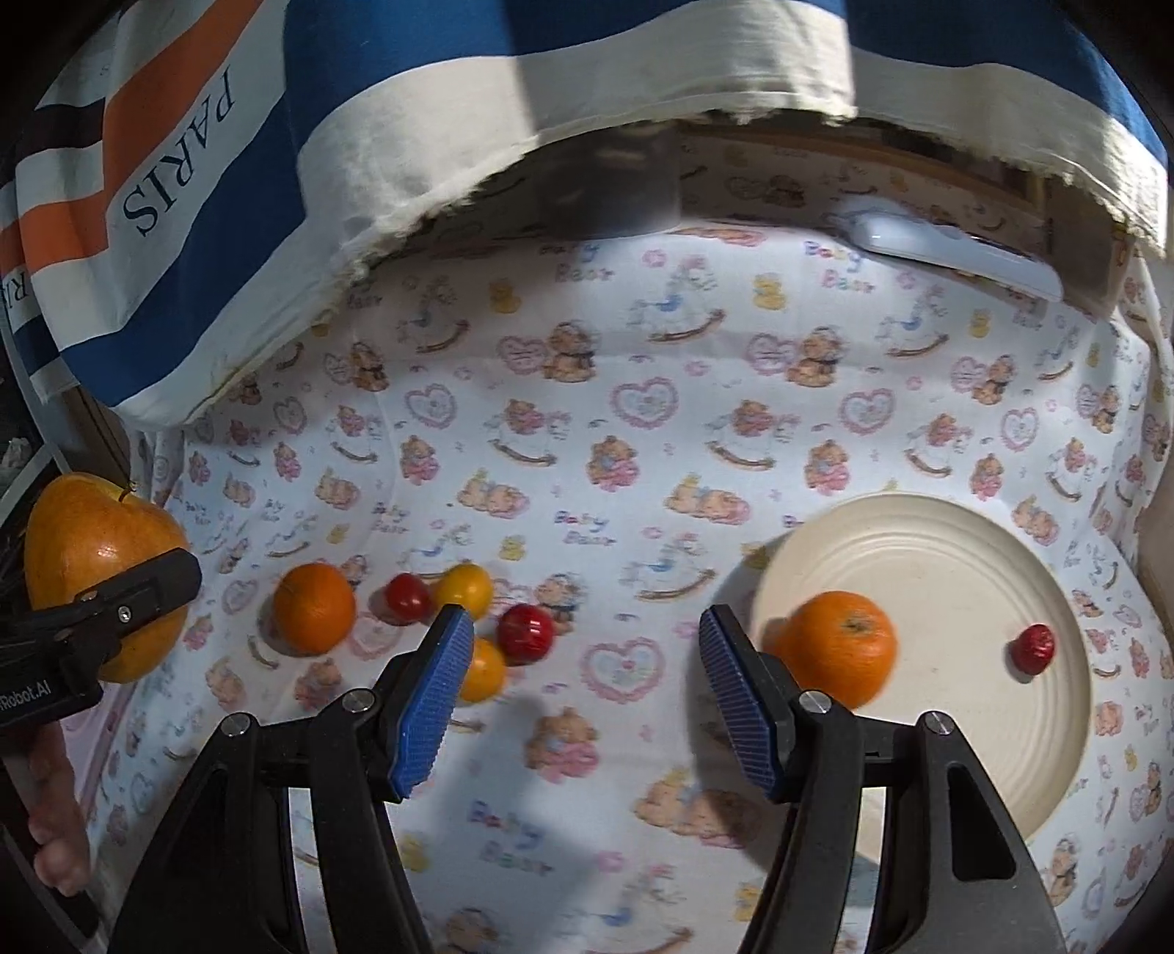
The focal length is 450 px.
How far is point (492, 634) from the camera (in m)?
0.207
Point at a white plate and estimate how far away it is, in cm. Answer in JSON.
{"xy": [960, 588], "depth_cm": 17.4}
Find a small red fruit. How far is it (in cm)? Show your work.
Pixel: (523, 627)
Edge pixels: (497, 633), (555, 633)
Apparent size = 555 − 497 = 58 px
Actual size ≈ 2.5 cm
Depth = focal length × actual size ÷ apparent size = 450 × 2.5 ÷ 58 = 19.4 cm
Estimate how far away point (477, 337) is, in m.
0.227
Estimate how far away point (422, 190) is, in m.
0.100
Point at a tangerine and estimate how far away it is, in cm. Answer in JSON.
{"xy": [837, 643], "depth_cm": 13.5}
